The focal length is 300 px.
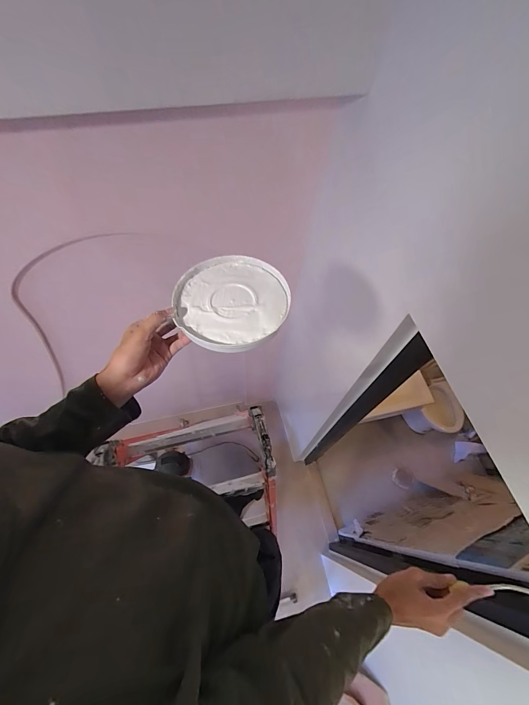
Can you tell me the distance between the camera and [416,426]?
2.518m

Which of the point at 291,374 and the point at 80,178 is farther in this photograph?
the point at 291,374

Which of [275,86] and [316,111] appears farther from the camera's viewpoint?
[316,111]

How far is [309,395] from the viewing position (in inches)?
77.86

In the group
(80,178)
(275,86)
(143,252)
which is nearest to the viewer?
(275,86)

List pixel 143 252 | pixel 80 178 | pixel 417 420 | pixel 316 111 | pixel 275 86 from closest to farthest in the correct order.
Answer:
pixel 275 86 < pixel 316 111 < pixel 80 178 < pixel 143 252 < pixel 417 420

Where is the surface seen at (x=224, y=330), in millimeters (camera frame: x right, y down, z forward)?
(-57, -31, 425)

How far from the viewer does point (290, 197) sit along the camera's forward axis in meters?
1.055

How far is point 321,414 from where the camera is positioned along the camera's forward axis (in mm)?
2040

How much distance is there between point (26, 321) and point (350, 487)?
2308 mm

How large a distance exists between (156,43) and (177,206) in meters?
0.691

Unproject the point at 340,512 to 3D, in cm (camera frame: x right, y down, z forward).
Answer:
(57.6, 121.4, 226.5)

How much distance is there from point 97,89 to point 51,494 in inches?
27.91

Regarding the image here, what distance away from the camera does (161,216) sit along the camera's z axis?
1.077m

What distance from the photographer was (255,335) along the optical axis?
418 mm

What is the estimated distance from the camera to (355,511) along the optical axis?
223.0 centimetres

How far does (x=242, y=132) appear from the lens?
31.97 inches

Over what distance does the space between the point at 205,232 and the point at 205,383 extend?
1147 mm

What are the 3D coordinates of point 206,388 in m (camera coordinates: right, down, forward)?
(-0.408, 0.250, 2.104)

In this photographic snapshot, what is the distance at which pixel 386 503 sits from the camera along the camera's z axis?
218.8 centimetres

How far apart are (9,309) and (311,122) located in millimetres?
1286

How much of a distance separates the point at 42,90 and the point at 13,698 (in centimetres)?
85.5

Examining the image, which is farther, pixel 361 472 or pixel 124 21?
pixel 361 472
